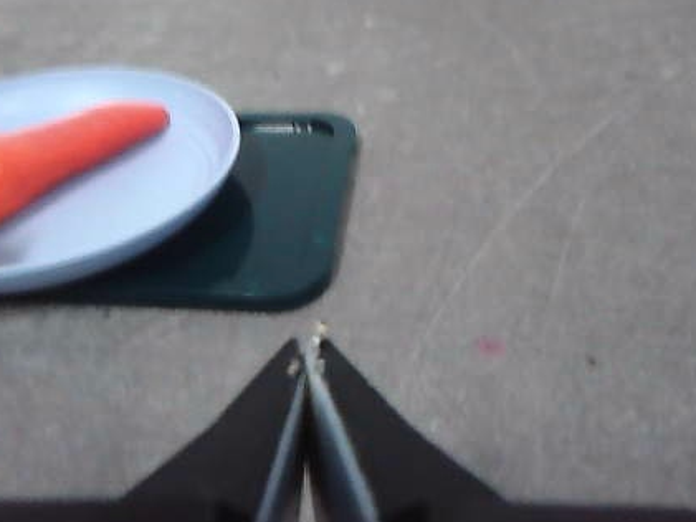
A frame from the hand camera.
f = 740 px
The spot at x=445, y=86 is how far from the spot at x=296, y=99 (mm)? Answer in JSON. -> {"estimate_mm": 98}
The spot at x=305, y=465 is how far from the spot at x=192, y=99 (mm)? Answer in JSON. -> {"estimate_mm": 334}
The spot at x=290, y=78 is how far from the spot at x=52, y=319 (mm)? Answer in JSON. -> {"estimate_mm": 253}
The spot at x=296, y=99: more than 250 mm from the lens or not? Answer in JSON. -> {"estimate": true}
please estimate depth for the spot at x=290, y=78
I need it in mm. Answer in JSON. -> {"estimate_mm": 505}
